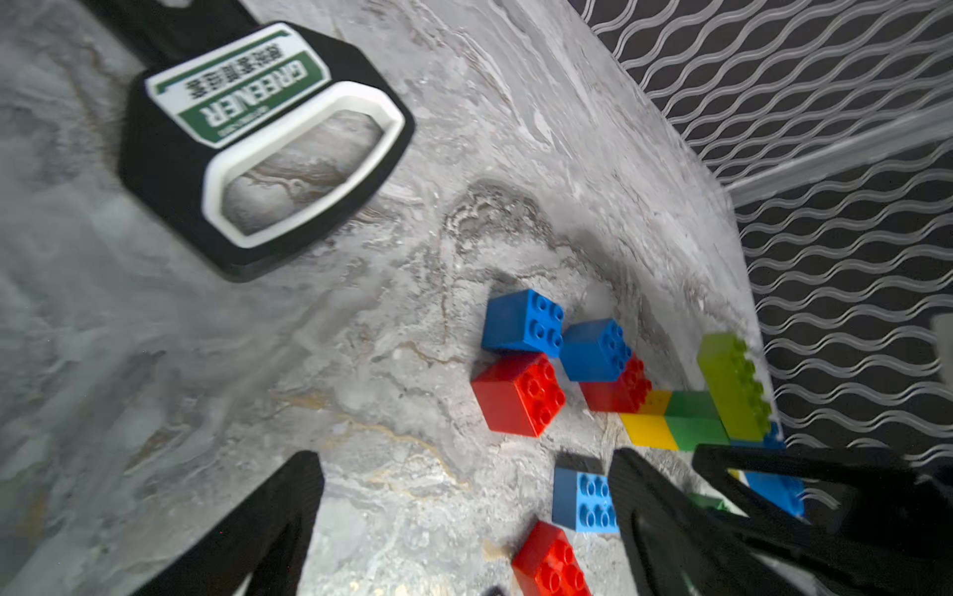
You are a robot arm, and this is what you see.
left or right of the jaws: the lime brick @ (731,392) Answer: right
Distance the end effector must still advance to come level with the lime brick @ (731,392)? I need it in cm. Answer: 10.7
